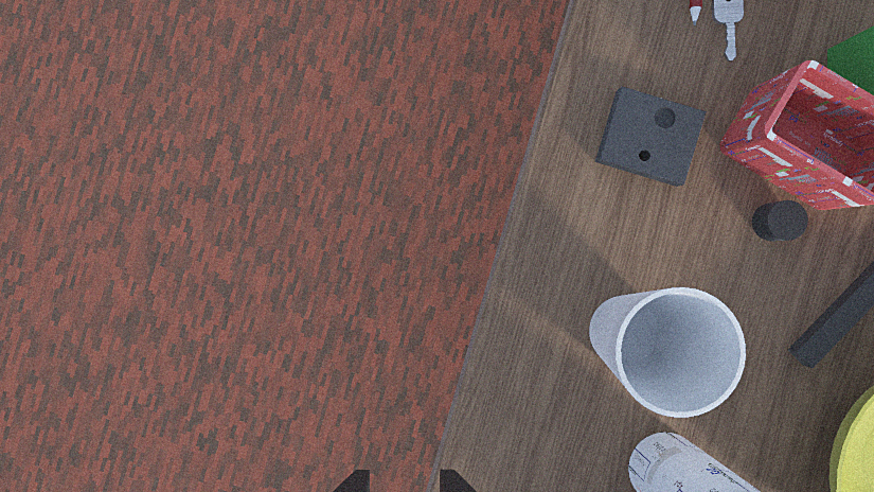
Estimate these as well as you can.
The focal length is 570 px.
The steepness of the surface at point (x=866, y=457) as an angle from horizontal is 0 deg.
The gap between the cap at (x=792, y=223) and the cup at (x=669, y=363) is 91 millimeters.
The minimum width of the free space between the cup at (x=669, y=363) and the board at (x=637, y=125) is 85 millimeters.
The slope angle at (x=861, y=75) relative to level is 90 deg.
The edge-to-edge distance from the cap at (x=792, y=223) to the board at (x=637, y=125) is 60 millimeters.
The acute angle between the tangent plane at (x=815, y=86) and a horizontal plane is 90 deg.
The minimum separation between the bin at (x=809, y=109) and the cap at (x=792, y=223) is 11 millimeters.
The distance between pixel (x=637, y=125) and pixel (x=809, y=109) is 124 millimeters.
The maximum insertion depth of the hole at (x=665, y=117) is 4 millimeters.
